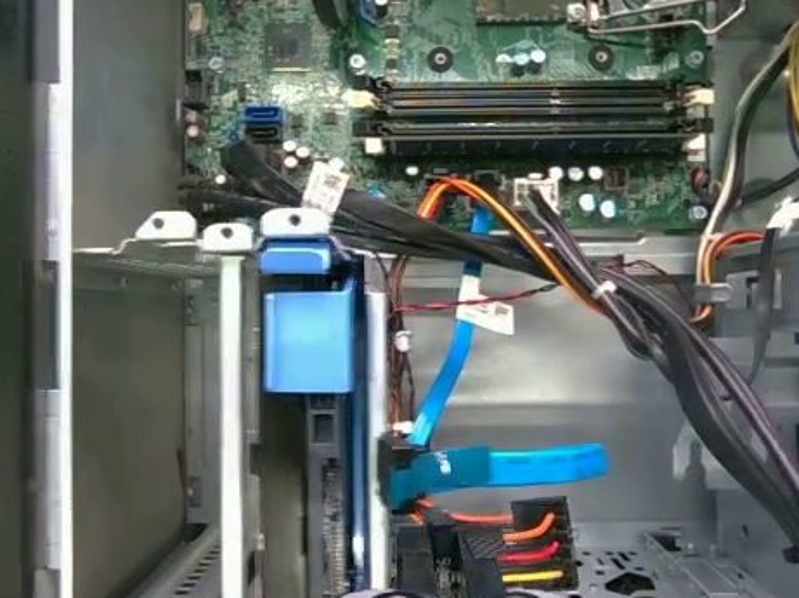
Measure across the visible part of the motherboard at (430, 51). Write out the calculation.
Real size ≈ 24.4 cm
Endpoints: (188, 51), (708, 51)
Size in pixels = 708 - 188 = 520 px
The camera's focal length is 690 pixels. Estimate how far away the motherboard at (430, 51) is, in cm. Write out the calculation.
Distance = focal length · real size / size in pixels = 690 · 24.4 / 520 = 32.4 cm
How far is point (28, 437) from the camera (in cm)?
16.6
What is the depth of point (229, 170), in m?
0.308
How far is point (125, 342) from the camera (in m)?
0.264
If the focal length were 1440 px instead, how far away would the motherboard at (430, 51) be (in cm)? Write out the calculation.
Distance = focal length · real size / size in pixels = 1440 · 24.4 / 520 = 67.6 cm
